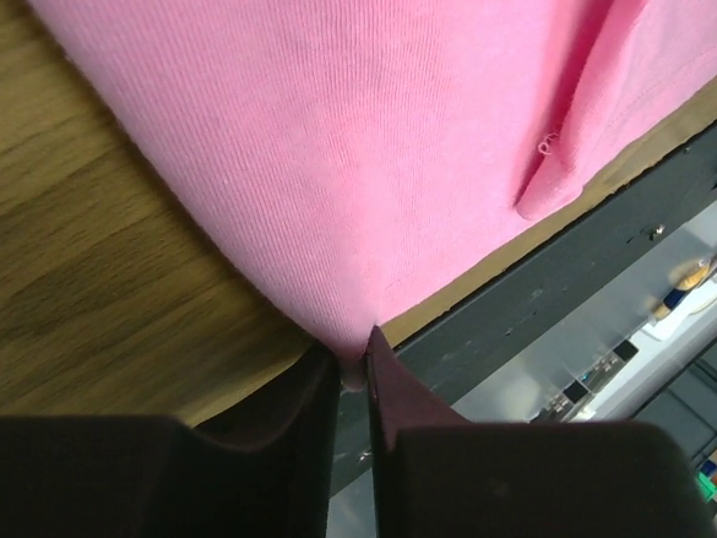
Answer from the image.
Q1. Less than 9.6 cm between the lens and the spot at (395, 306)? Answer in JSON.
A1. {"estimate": false}

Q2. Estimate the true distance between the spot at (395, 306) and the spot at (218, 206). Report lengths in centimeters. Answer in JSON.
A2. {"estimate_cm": 8.0}

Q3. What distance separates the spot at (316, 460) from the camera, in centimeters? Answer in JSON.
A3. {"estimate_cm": 9.3}

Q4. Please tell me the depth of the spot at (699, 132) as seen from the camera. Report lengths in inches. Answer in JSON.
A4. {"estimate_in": 9.7}

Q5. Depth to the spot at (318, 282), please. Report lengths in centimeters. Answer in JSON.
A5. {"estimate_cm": 11.2}

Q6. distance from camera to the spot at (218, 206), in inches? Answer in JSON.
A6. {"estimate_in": 3.3}

